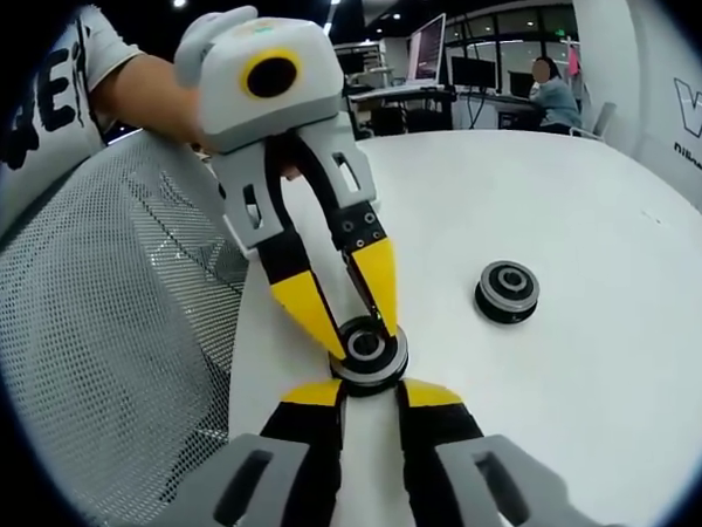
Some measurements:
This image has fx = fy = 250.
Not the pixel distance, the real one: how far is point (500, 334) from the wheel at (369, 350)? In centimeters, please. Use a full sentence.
The real-world distance between point (500, 334) and the wheel at (369, 350) is approximately 8.2 cm.
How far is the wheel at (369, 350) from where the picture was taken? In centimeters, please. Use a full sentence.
The camera's distance to the wheel at (369, 350) comes out to 11.9 cm.
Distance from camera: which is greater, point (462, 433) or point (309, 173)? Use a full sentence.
Looking at point (462, 433) and point (309, 173), the one further back is point (309, 173).
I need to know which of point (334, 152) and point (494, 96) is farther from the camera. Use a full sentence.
Of point (334, 152) and point (494, 96), the one with the larger depth is point (494, 96).
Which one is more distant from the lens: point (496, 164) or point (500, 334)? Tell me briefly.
For point (496, 164) versus point (500, 334), the deeper object is point (496, 164).
